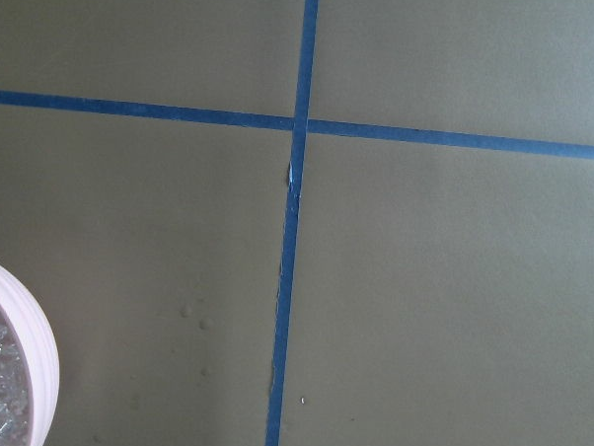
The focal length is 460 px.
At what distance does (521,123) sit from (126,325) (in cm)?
33.7

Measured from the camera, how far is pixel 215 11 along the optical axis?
0.344 meters

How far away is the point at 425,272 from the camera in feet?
1.143

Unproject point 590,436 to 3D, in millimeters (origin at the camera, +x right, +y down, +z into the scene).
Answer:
(230, 168, 352)

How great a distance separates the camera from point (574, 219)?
35.2cm

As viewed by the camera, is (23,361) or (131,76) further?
(131,76)

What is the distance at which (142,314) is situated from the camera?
0.343 meters

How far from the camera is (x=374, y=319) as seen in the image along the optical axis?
0.347 metres

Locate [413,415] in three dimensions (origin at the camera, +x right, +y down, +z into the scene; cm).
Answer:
(9.0, 14.8, 34.8)

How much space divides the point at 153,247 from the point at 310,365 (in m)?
0.148

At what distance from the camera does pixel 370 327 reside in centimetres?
34.7

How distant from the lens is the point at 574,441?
352 mm

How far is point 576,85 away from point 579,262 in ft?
0.455

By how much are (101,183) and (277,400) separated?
21.0 cm

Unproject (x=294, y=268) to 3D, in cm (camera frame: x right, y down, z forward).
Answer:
(-0.2, 3.5, 34.6)

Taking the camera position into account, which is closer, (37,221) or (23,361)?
(23,361)

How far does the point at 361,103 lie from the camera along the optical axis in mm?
347

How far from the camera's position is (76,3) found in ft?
1.119

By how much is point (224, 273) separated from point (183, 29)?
7.33 inches

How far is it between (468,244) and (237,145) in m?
0.192

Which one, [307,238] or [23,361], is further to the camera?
[307,238]
